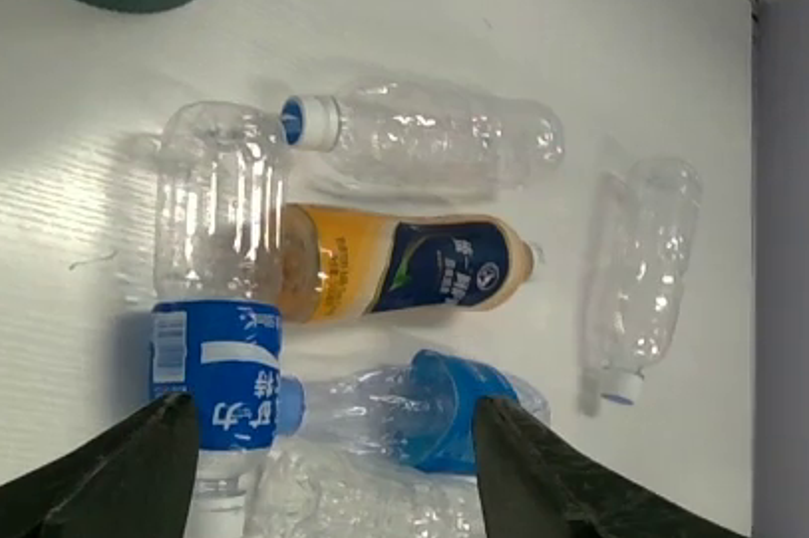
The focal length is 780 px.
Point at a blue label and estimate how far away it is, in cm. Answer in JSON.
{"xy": [213, 346], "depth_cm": 35.0}
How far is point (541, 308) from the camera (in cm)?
60.3
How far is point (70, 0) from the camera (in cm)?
37.8
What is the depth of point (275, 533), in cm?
43.2
